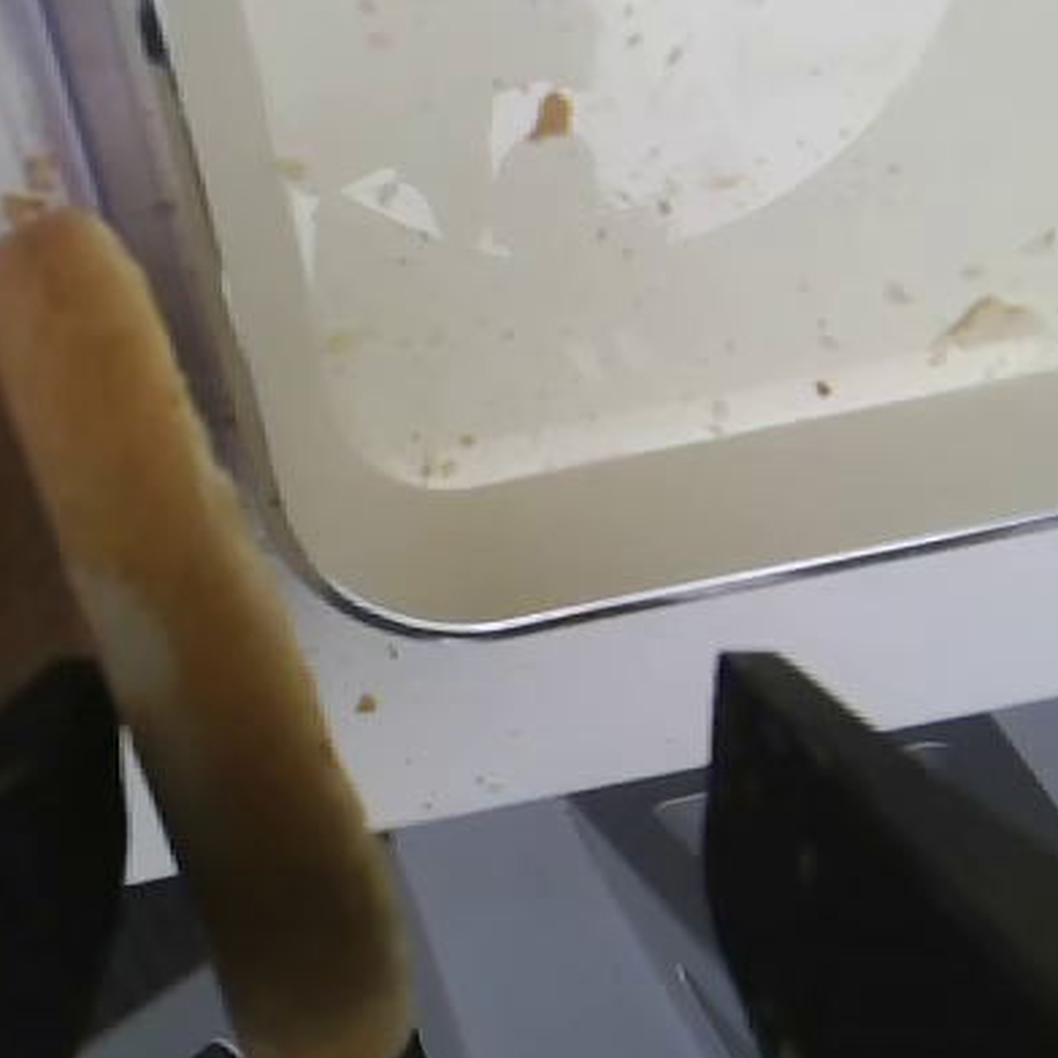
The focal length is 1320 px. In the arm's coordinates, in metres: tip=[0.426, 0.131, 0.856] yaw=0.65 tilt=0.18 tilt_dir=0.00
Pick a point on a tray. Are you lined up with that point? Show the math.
Tray: at (626, 569)
Where the gripper would land: (333, 394)
Gap right in the image ~ 0.039 m
Gap up in the image ~ -0.022 m
Image right, in the arm's axes = (cos(yaw), sin(yaw)) = (cos(0.65), sin(0.65)) = (0.796, 0.605)
Image up, in the arm's axes = (-sin(yaw), cos(yaw)) = (-0.605, 0.796)
Move = gap right * image right + gap up * image up = 0.039 * (0.796, 0.605) + (-0.022) * (-0.605, 0.796) = (0.044, 0.006) m
New position = tip + move = (0.426, 0.131) + (0.044, 0.006) = (0.470, 0.137) m
Length of the move = sqrt(0.044**2 + 0.006**2) = 0.044 m
Lined up (within 0.02 m)? 0.044 >= 0.02, so no
